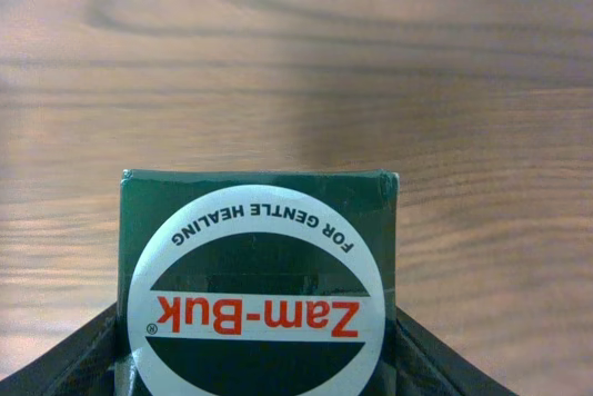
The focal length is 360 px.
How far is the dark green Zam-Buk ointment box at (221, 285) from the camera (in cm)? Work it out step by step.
Physical size ≈ 6.0 cm
Endpoints: (119, 285), (393, 285)
Size in pixels = 393 - 119 = 274 px
Depth = focal length · physical size / size in pixels = 360 · 6.0 / 274 = 7.9 cm
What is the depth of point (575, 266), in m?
0.180
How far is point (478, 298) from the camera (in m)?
0.186
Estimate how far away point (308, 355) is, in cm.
7.6
